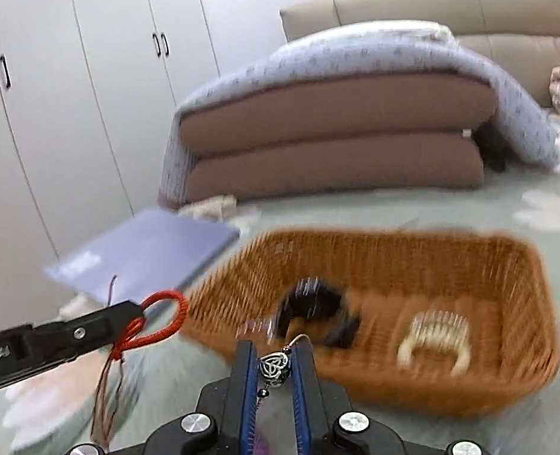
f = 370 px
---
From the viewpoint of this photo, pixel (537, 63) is 120.3 centimeters away.
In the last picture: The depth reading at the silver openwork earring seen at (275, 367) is 12.2 centimeters.
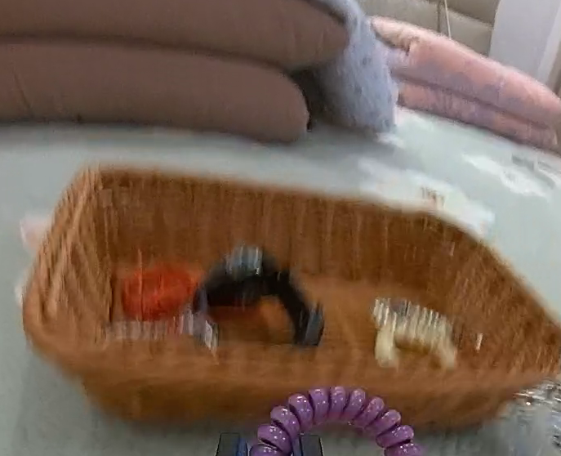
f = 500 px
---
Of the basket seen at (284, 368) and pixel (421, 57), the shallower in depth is the basket seen at (284, 368).
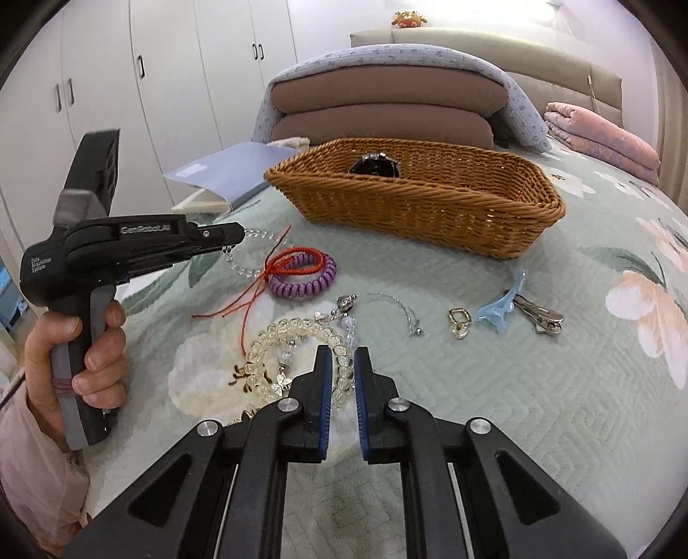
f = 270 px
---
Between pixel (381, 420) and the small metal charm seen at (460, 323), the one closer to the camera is pixel (381, 420).
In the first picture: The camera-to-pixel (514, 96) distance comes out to 54.3 centimeters.
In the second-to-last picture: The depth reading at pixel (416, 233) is 38.1 centimeters.
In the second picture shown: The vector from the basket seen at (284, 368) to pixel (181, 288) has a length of 13.0 centimeters.
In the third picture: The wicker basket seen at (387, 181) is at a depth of 19.1 centimeters.
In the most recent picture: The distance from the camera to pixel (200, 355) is 16.6 centimeters.
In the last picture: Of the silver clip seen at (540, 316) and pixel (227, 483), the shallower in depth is pixel (227, 483).
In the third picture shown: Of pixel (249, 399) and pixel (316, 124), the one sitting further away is pixel (316, 124).
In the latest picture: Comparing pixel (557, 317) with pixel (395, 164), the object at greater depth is pixel (395, 164).
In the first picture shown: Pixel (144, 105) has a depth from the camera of 152.5 centimeters.
